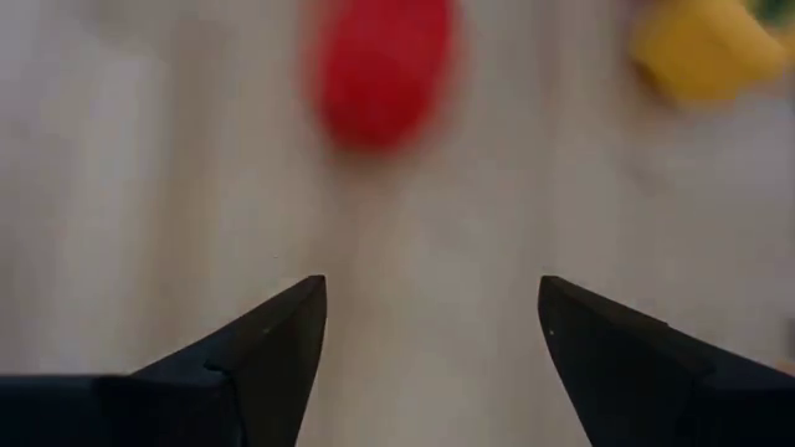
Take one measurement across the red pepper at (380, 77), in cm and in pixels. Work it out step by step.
Physical size ≈ 6.1 cm
Opposite edges: (313, 77), (450, 77)
Size in pixels = 450 - 313 = 137 px
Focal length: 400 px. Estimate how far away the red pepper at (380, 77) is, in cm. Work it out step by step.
Distance = focal length * physical size / size in pixels = 400 * 6.1 / 137 = 17.8 cm
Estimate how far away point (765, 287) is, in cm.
26.8
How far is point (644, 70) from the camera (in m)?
0.270
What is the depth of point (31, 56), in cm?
20.2
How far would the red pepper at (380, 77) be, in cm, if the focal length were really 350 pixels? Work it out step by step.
Distance = focal length * physical size / size in pixels = 350 * 6.1 / 137 = 15.6 cm
